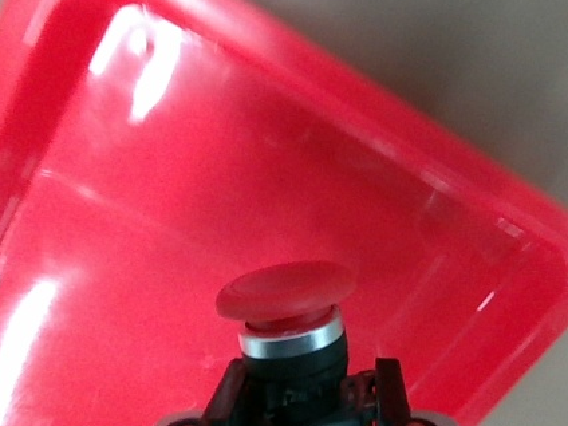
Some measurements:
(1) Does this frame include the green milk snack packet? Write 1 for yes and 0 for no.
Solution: 0
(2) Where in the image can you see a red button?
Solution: (284, 295)
